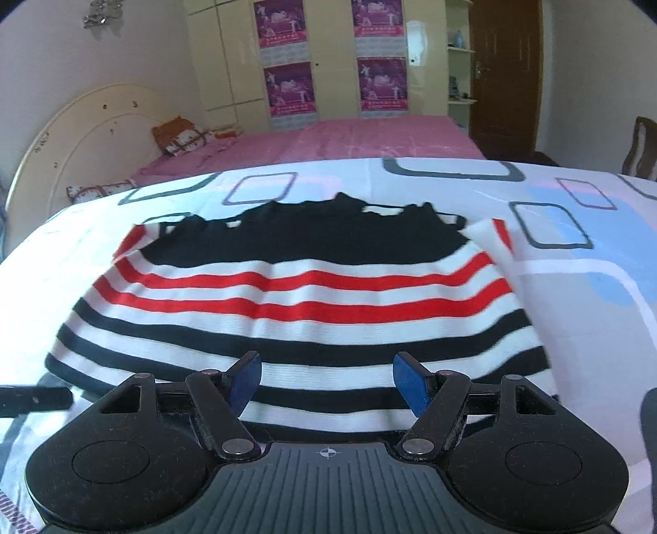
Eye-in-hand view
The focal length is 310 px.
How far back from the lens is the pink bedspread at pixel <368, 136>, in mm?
1387 mm

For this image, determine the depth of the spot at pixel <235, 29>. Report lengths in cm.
169.9 cm

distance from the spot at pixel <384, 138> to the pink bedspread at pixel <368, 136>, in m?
0.081 m

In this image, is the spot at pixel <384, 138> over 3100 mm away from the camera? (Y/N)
N

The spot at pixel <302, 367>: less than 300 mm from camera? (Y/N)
Y

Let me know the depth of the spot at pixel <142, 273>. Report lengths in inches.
12.0 in

